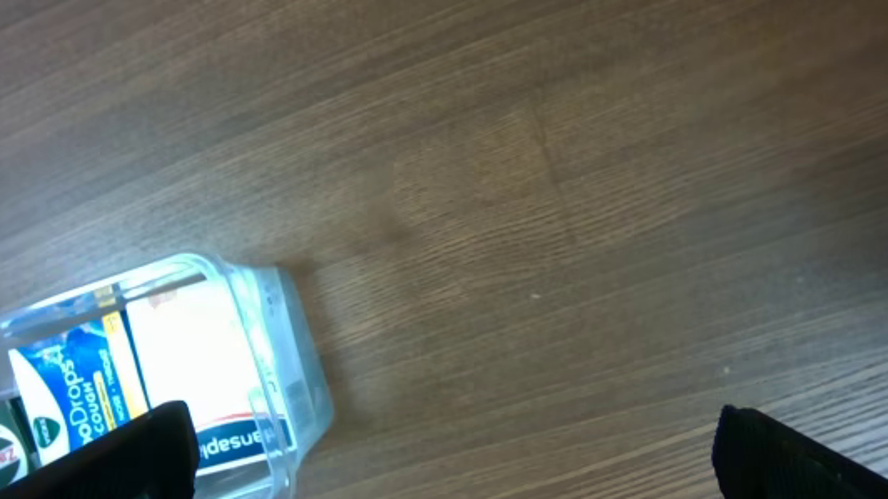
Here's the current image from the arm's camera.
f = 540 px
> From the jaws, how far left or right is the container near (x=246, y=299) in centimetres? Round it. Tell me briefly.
Around 13 cm to the left.
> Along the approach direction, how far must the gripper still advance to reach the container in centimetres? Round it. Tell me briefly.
Still 19 cm.
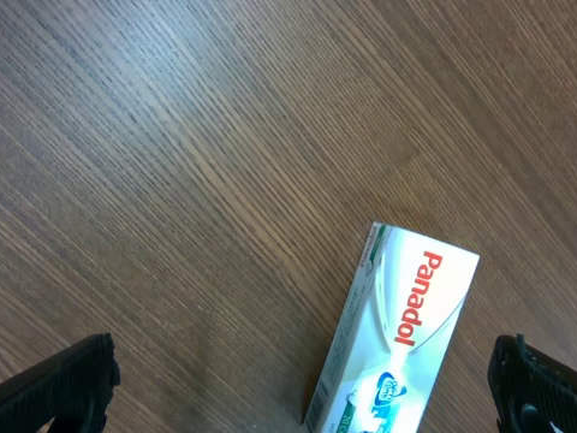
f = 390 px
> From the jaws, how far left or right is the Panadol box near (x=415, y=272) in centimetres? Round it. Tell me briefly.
Around 5 cm to the right.
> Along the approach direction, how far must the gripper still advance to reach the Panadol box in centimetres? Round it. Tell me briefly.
Still 9 cm.
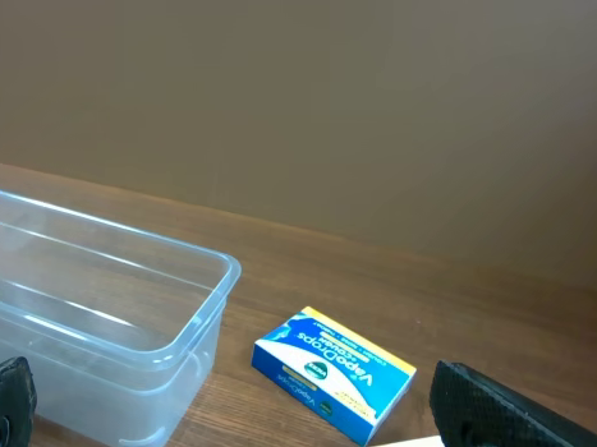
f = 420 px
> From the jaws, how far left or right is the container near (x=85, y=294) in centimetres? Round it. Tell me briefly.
Around 15 cm to the left.
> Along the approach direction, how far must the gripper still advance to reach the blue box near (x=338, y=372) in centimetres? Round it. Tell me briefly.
Still 18 cm.
